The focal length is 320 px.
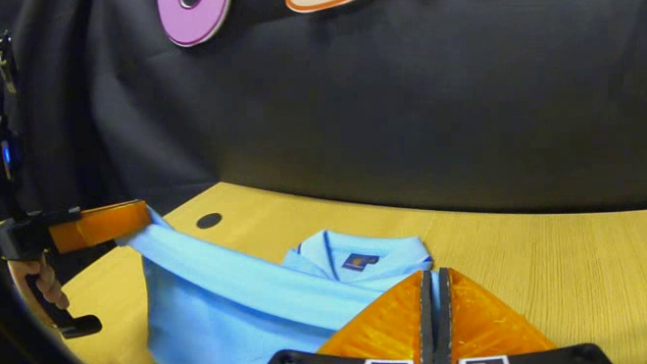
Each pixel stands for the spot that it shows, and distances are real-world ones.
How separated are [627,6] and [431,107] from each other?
28.2cm

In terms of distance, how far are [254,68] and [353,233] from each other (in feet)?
1.018

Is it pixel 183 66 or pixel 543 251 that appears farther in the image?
pixel 183 66

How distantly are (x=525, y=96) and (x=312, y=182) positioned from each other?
36.3 cm

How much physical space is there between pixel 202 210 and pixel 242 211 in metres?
0.105

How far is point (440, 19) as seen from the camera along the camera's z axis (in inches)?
11.22

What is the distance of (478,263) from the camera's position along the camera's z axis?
326 millimetres

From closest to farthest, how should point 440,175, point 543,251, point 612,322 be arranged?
point 612,322 → point 543,251 → point 440,175

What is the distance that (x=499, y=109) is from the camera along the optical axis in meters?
0.309

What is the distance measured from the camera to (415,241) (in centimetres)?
39.4

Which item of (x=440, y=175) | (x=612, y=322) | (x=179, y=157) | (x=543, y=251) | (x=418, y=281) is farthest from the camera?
(x=179, y=157)

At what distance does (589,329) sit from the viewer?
187mm

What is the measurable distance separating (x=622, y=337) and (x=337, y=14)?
51.4 cm

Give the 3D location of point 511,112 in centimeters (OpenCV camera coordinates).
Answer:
(21.2, -8.8, 30.4)

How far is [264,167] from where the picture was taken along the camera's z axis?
1.838 ft

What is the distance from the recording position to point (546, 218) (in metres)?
0.346

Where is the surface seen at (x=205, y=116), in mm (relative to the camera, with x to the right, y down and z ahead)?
(-231, -124, 555)

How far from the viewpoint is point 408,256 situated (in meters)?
0.375

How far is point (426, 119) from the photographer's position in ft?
1.192

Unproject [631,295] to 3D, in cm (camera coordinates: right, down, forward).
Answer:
(28.8, 15.9, 18.6)

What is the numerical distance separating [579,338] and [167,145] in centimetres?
80.8

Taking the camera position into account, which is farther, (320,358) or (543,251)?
(543,251)

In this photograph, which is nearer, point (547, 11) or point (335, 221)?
point (547, 11)
